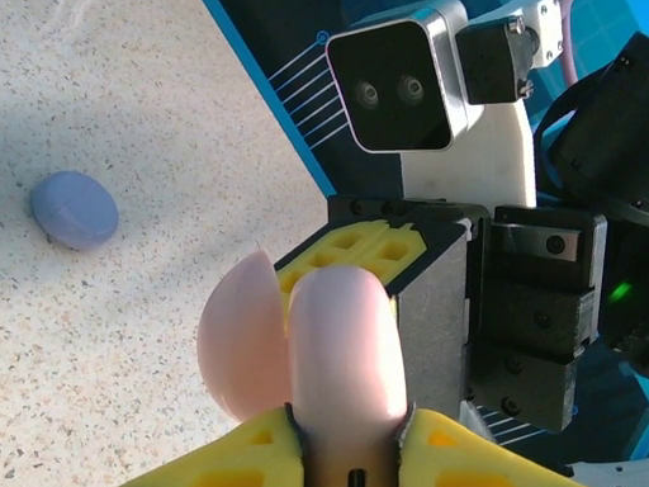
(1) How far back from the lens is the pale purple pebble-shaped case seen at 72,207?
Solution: About 0.291 m.
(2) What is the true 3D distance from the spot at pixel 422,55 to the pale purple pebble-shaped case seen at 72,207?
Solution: About 0.230 m.
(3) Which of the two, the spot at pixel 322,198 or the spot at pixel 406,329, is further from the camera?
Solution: The spot at pixel 322,198.
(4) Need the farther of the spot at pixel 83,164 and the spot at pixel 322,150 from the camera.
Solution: The spot at pixel 322,150.
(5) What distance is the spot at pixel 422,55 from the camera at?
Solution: About 0.144 m.
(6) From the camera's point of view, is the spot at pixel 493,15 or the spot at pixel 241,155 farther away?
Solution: The spot at pixel 241,155.
